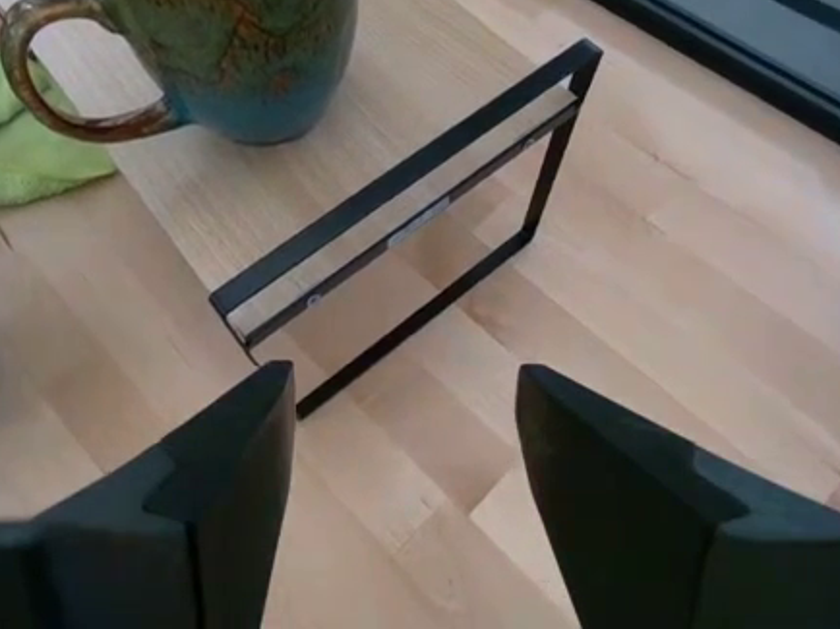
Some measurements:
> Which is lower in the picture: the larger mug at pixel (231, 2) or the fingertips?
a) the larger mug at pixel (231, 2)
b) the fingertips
b
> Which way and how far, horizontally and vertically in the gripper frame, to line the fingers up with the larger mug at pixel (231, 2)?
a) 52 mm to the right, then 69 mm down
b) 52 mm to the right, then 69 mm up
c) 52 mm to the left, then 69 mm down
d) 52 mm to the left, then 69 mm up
d
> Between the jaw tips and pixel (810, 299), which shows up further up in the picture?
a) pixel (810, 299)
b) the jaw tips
a
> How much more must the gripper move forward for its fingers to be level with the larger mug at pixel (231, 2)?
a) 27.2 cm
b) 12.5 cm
b
